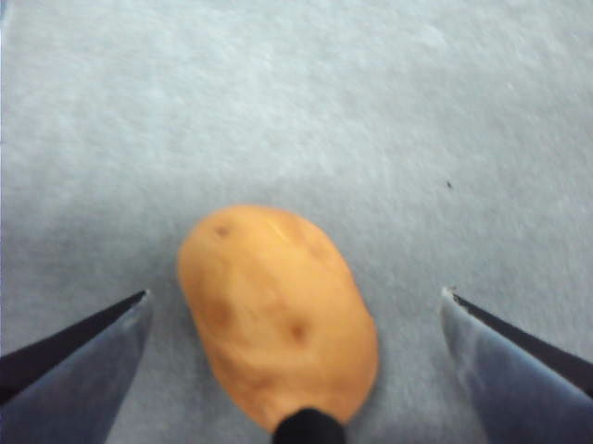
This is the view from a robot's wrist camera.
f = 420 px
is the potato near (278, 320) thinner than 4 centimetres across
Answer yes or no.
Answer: No
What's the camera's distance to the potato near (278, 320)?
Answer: Estimated at 13.0 centimetres.
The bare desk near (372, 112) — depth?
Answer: Depth: 24.1 centimetres.
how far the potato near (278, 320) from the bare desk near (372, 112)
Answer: Around 15.3 centimetres, point to point.
